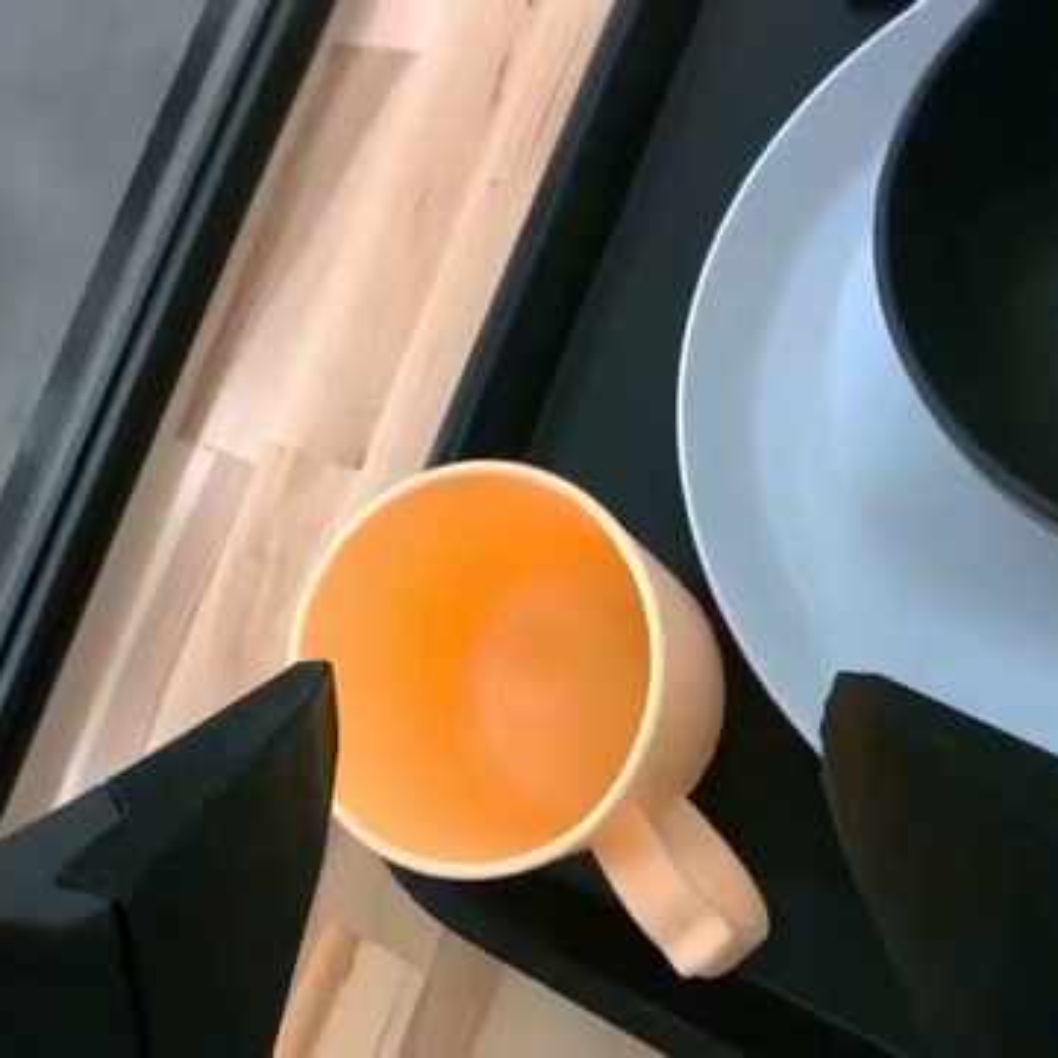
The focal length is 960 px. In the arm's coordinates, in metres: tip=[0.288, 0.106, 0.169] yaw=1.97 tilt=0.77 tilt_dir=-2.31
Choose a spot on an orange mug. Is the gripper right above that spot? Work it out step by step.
Orange mug: pixel (501, 674)
Spot straight below the gripper: (768, 799)
Gap right in the picture ≈ -0.070 m
Gap up in the picture ≈ 0.036 m
Picture right, in the arm's axes = (cos(yaw), sin(yaw)) = (cos(1.97), sin(1.97)) = (-0.389, 0.921)
Picture up, in the arm's axes = (-sin(yaw), cos(yaw)) = (-0.921, -0.389)
Move = gap right × picture right + gap up × picture up = -0.070 × (-0.389, 0.921) + 0.036 × (-0.921, -0.389) = (-0.006, -0.078) m
New position = tip + move = (0.288, 0.106) + (-0.006, -0.078) = (0.282, 0.028) m
Distance to move = √((-0.006)² + (-0.078)²) = 0.078 m
Lined up (within 0.02 m)? 0.078 ≥ 0.02, so no
